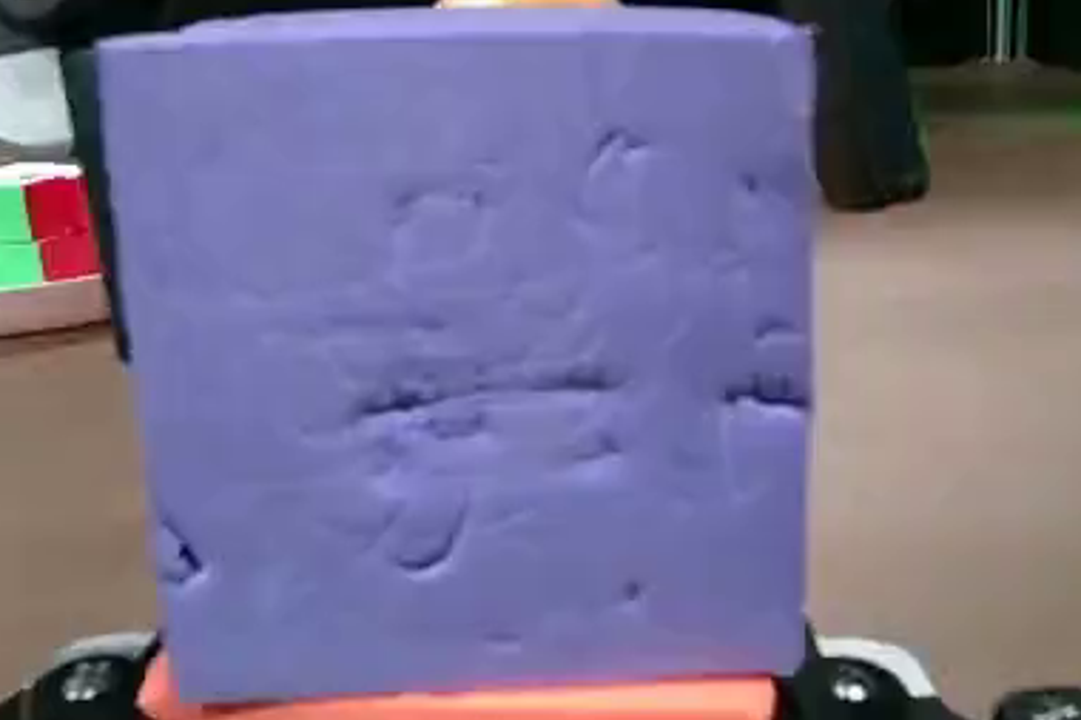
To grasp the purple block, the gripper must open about 5.9 centimetres.
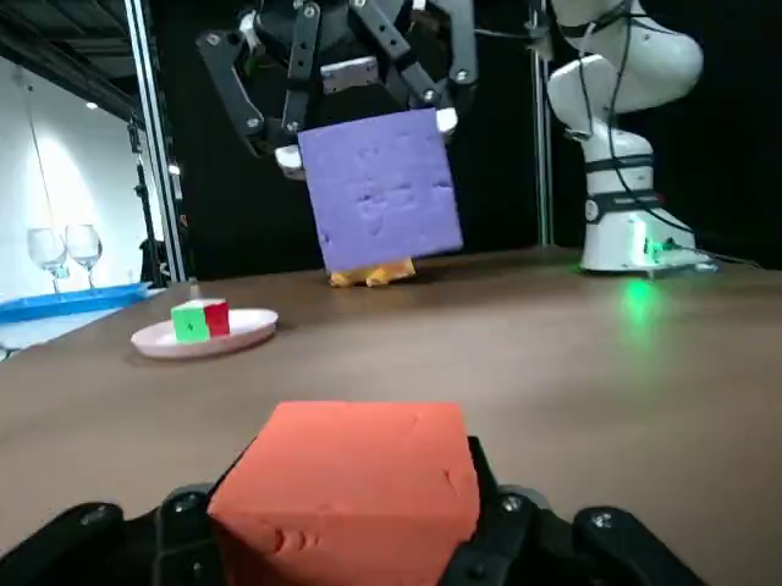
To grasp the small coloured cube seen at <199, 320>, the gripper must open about 6.5 centimetres.
